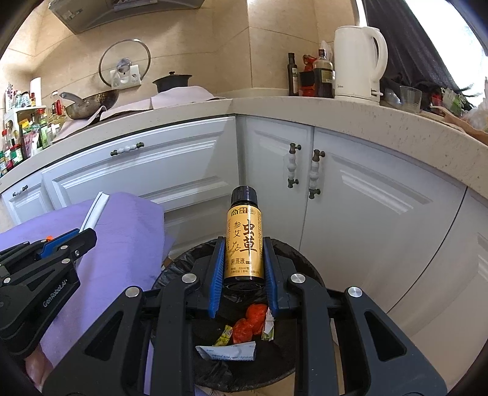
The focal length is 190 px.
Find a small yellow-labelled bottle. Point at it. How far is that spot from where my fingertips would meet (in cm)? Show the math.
Where the fingertips would meet: at (246, 248), depth: about 12.9 cm
Small yellow-labelled bottle: at (244, 266), depth: about 9.7 cm
Ahead = object depth - fingertip depth = 9.7 - 12.9 = -3.2 cm
Right of the fingertips: about -0.1 cm
Down from the fingertips: about 0.1 cm
Distance = sqrt(ahead^2 + right^2 + down^2) = sqrt((-3.2)^2 + (-0.1)^2 + 0.1^2) = 3.2 cm
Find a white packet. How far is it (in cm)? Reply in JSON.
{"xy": [244, 351], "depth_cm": 23.1}
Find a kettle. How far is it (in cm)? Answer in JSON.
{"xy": [360, 66], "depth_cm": 35.8}
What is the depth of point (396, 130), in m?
0.190
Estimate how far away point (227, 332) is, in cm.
27.2
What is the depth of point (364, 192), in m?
0.308
